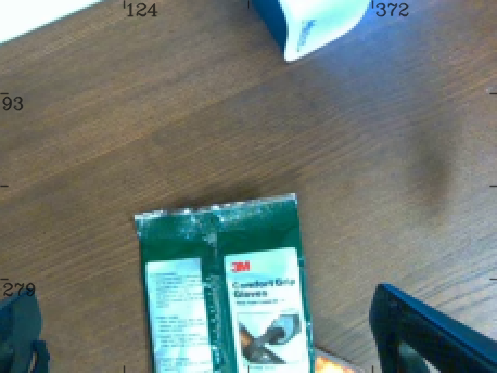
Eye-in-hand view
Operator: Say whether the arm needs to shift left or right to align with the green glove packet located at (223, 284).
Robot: Right.
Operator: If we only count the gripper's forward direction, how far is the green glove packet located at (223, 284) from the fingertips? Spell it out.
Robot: Six inches.
